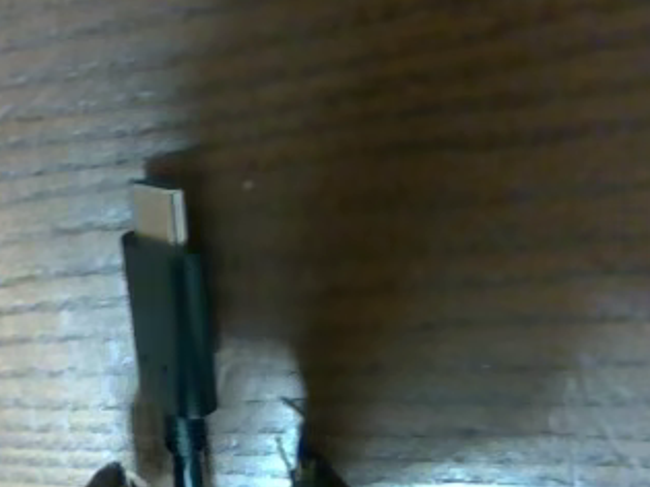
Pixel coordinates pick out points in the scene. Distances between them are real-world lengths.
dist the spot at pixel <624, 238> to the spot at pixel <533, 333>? 1.4 cm
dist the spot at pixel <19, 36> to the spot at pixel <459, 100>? 4.9 cm
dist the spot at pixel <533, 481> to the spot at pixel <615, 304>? 2.6 cm
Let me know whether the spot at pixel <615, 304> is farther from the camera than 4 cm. Yes
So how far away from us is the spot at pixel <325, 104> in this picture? 7.3 cm
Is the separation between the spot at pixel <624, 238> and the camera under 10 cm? Yes
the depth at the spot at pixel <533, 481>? 8.9 cm
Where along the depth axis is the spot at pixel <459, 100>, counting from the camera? 7.2 cm
